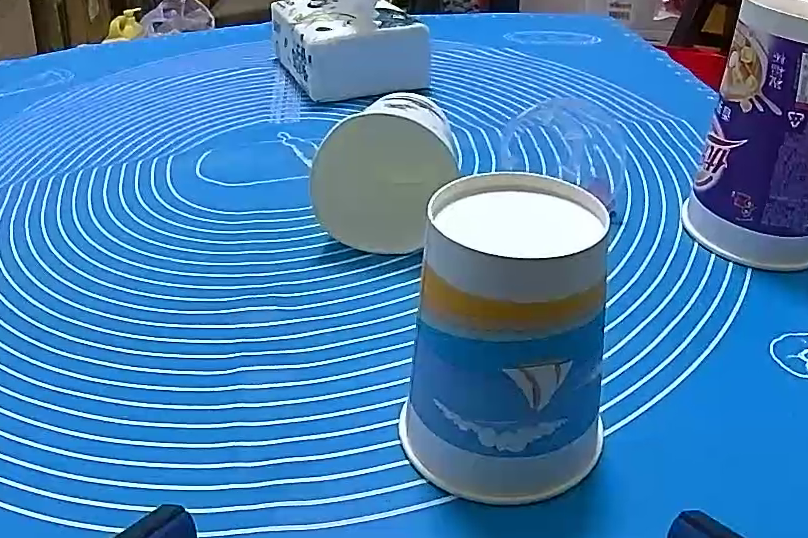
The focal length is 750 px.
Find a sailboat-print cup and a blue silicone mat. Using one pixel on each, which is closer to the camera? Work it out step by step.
Sailboat-print cup: pixel (508, 340), depth ≈ 19.9 cm
Blue silicone mat: pixel (36, 325), depth ≈ 29.7 cm
Depths: 19.9 < 29.7
Closer: sailboat-print cup
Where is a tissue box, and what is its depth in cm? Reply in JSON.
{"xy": [351, 55], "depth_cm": 48.1}
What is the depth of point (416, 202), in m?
0.327
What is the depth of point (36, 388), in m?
0.265
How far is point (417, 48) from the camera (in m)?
0.496
